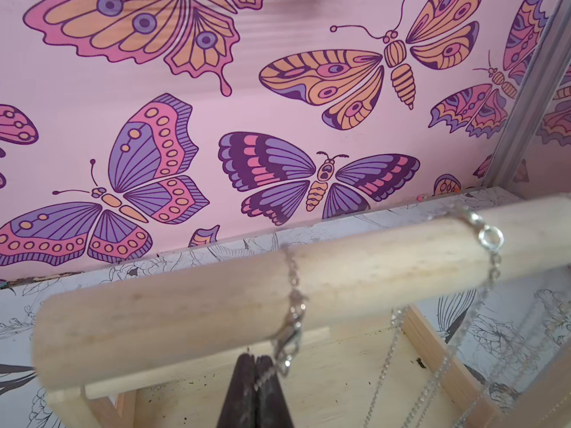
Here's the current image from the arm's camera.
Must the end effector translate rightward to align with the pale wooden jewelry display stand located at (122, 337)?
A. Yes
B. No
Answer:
B
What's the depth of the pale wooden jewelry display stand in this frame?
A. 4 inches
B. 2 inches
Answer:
B
